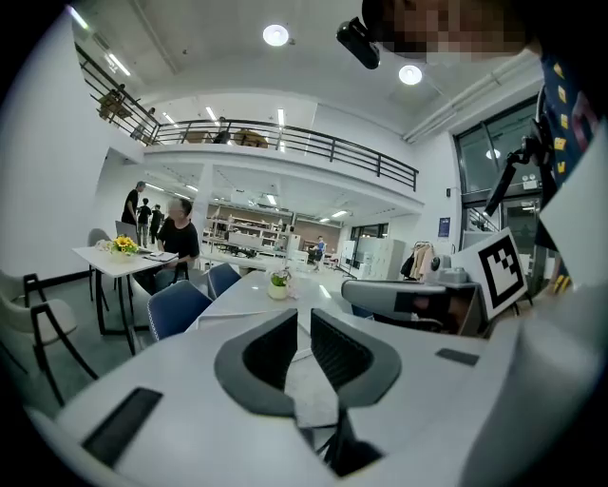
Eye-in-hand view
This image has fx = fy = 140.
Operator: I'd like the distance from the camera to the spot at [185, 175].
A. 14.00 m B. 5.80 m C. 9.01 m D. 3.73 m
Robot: D
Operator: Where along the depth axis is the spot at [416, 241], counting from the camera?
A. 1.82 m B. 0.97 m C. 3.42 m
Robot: C
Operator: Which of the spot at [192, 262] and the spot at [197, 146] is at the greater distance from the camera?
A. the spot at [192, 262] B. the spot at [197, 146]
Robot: B
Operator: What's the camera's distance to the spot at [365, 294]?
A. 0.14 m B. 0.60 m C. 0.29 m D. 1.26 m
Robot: A
